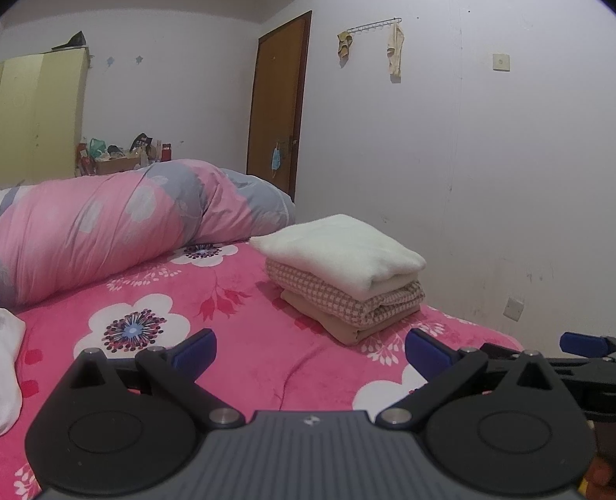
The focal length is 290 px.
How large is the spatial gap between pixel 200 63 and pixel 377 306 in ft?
8.96

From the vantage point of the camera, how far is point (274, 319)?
0.59 m

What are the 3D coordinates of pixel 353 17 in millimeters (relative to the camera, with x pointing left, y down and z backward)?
(-292, -1558, -1462)

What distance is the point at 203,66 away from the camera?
2194mm

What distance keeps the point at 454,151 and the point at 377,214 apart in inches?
23.74

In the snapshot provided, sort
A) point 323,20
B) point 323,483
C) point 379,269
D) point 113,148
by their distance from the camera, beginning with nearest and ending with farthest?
1. point 323,483
2. point 379,269
3. point 323,20
4. point 113,148

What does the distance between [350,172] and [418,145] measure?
511 millimetres

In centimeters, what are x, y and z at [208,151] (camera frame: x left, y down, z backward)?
(94.0, -93.8, -254.5)

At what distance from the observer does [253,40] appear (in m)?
2.36

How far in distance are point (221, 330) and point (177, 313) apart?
0.12 meters

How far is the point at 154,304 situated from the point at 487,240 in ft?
4.22

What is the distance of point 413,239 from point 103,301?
139.4cm

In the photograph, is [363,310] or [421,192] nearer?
[363,310]

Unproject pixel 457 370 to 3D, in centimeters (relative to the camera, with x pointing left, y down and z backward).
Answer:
(-4.6, 3.7, -7.6)

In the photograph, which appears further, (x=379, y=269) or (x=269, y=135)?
(x=269, y=135)

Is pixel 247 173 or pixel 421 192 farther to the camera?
pixel 247 173

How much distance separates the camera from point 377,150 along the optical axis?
156.2 cm

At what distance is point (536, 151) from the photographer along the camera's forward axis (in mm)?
869

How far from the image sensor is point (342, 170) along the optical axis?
181.7 cm

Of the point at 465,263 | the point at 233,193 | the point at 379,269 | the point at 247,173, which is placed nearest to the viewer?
the point at 379,269

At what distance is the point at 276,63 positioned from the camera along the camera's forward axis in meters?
2.15

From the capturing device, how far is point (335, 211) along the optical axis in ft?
6.37

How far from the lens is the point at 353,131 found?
5.525 ft
